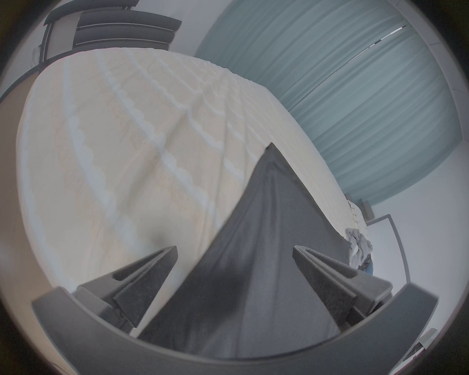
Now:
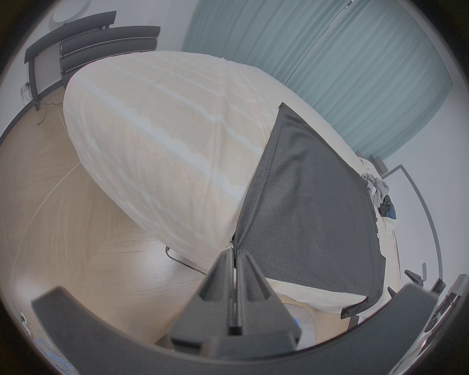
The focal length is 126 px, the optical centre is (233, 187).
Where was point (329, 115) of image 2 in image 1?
[327, 152]
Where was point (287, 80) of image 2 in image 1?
[293, 107]
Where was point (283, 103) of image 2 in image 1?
[272, 144]
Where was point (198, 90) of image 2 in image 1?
[124, 126]
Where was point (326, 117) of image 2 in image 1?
[323, 153]
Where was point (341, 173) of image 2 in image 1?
[320, 250]
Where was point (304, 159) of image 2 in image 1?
[263, 257]
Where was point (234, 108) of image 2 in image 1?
[167, 165]
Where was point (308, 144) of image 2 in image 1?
[283, 222]
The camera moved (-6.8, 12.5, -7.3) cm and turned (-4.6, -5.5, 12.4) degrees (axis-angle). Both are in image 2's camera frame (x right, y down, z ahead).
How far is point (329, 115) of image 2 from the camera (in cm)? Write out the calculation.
In image 1: (327, 152)
Lens distortion: too large to triangulate
Estimated depth ~ 115.4 cm
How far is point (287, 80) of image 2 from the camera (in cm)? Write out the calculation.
In image 1: (293, 107)
Lens distortion: too large to triangulate
Estimated depth ~ 112.2 cm
